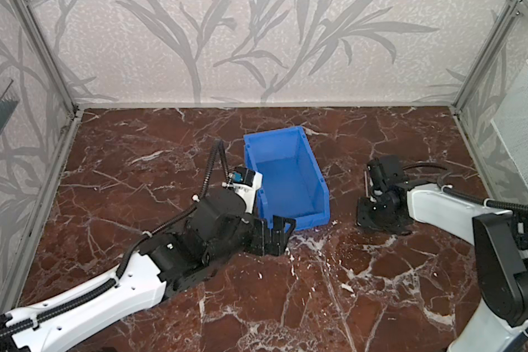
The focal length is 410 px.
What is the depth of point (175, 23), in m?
1.060
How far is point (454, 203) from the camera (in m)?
0.601
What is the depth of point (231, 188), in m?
0.686
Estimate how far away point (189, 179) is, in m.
1.079
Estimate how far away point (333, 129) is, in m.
1.187
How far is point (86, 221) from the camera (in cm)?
99.9
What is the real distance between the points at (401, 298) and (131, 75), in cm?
90.9
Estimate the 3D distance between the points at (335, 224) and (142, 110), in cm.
65.4
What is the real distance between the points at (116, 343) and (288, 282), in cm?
37.4
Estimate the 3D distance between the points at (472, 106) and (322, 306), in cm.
77.9
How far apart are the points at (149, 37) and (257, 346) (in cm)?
79.6
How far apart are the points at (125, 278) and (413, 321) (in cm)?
63.1
